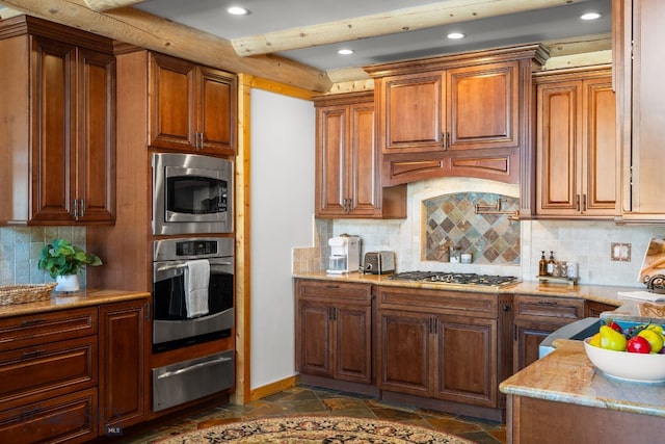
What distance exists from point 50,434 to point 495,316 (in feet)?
9.72

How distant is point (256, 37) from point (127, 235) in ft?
5.60

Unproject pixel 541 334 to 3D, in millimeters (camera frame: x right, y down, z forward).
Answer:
(1445, 774, 4402)

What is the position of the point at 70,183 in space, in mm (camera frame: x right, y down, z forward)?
(-1679, -246, 4082)

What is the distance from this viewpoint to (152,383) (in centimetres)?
427

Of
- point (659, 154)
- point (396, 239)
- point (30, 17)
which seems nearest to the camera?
point (659, 154)

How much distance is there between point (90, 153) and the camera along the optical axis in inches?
166

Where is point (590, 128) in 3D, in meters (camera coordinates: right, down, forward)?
(1.80, -0.65, 4.45)

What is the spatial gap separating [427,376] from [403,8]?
8.72 ft

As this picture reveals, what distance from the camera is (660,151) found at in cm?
210

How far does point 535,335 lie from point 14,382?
3.29 meters

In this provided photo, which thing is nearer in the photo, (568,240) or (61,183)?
(61,183)

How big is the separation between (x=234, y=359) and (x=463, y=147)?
2.40 meters

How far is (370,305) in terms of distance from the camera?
5.15 meters

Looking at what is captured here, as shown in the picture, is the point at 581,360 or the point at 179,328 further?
the point at 179,328

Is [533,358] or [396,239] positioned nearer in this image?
[533,358]

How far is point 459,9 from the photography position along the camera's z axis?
151 inches

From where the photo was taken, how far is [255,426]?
4387 millimetres

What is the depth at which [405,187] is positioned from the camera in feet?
18.6

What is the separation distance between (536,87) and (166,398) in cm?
341

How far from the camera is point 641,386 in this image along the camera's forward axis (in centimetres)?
204

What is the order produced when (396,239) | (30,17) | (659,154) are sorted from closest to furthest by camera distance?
(659,154)
(30,17)
(396,239)

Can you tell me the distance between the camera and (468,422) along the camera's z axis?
15.0ft
